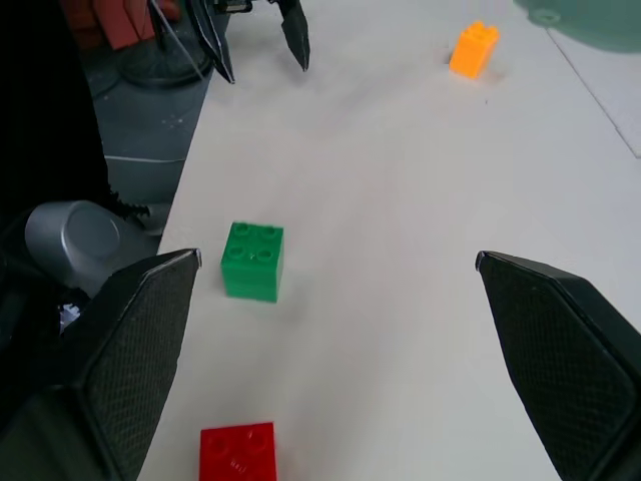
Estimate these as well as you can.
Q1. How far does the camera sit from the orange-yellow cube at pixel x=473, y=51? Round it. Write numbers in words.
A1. Forty-two centimetres

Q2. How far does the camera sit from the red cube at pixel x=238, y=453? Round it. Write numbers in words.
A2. Sixteen centimetres

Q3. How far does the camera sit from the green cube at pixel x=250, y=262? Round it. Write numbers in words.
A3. Twenty-one centimetres

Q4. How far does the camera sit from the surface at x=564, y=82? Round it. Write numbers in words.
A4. Forty-four centimetres

